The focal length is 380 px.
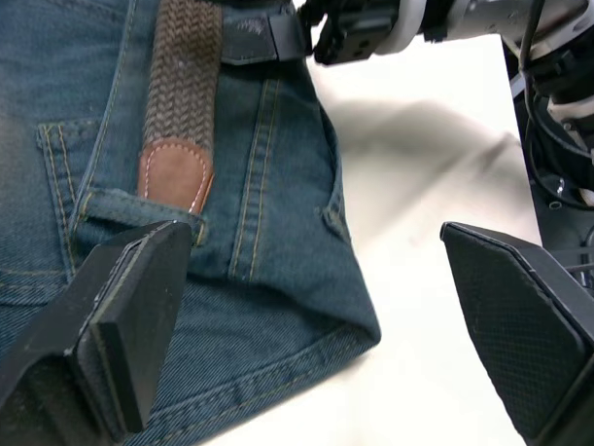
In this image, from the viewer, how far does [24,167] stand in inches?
7.42

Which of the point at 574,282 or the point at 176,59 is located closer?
the point at 574,282

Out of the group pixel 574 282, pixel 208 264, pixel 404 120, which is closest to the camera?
pixel 574 282

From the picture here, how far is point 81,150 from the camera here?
0.20 m

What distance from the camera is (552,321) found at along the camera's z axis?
62 millimetres

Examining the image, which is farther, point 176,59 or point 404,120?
point 404,120

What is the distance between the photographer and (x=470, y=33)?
0.24 meters

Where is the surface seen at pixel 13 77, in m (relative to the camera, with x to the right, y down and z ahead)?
(-0.160, -0.082, 0.212)

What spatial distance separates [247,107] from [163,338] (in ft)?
0.61

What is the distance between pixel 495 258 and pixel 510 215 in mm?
253

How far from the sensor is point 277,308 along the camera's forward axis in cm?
19.0

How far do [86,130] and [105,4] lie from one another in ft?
0.38

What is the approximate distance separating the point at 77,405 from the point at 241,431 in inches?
5.16

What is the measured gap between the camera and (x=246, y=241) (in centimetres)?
19.6

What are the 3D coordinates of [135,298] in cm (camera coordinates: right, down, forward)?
(-2.7, 1.3, 6.4)

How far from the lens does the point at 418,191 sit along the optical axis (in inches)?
10.98

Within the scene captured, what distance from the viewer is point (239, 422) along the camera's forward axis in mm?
171

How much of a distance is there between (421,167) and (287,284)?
0.16 m

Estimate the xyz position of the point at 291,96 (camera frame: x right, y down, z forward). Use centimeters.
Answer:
(-0.4, -8.2, 24.9)

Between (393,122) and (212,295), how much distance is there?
210 millimetres

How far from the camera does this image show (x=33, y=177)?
187 millimetres

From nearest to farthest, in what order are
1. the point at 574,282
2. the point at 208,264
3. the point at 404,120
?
the point at 574,282
the point at 208,264
the point at 404,120

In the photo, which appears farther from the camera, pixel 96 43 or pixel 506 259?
pixel 96 43
